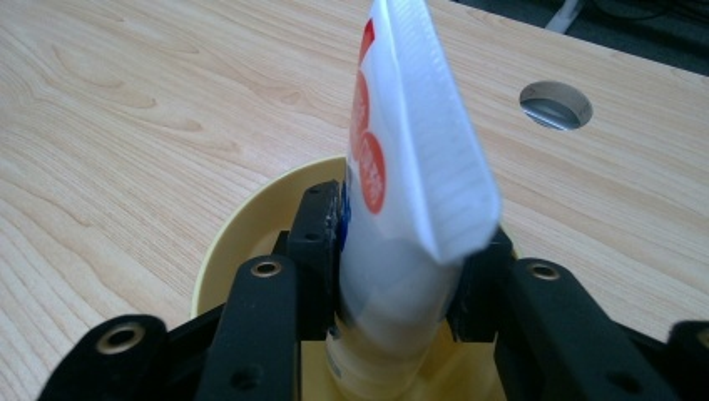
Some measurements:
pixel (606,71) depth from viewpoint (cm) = 27.8
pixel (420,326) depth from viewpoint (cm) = 7.5
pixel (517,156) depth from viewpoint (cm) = 23.8
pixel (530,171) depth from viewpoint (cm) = 23.1
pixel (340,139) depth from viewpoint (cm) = 25.1
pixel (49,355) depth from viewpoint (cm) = 18.3
